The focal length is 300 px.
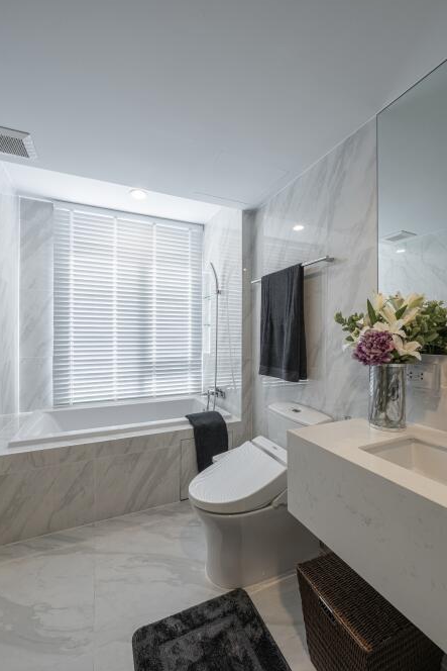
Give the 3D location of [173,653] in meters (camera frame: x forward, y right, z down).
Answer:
(1.18, -0.19, 1.22)

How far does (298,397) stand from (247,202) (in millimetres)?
1505

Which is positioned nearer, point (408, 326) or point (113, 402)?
point (408, 326)

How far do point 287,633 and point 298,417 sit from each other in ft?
2.96

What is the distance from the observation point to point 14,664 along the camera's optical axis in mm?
1137

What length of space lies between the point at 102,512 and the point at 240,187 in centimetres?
237

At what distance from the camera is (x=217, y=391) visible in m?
2.83

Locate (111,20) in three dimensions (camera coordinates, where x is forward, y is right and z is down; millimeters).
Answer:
(992, -370, -1038)

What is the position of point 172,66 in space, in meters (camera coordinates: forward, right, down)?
(1.16, -0.20, -1.04)

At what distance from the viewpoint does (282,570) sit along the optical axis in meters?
1.59

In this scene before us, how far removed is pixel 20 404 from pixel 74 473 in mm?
1099

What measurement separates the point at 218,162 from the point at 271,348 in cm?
122

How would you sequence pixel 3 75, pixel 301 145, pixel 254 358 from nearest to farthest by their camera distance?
pixel 3 75
pixel 301 145
pixel 254 358

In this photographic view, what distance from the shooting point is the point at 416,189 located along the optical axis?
1.28 meters

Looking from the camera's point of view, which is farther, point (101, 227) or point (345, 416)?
point (101, 227)

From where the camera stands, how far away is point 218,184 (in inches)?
81.6

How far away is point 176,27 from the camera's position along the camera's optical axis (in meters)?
1.02

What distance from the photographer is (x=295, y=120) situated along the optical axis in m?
1.45

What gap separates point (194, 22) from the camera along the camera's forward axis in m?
1.00

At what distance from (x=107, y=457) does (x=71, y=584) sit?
66 centimetres

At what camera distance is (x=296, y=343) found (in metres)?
1.86

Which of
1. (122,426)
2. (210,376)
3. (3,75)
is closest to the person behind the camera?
(3,75)

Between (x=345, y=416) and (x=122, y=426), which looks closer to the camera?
(x=345, y=416)
